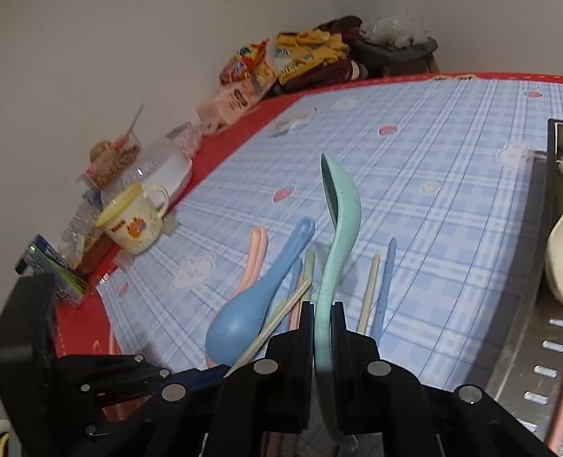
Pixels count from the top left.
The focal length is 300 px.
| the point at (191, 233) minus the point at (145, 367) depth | 21.5 cm |
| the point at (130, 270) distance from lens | 42.8 cm |
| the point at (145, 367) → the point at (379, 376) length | 18.5 cm |
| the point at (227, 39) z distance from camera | 84.2 cm |
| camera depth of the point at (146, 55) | 69.3 cm |
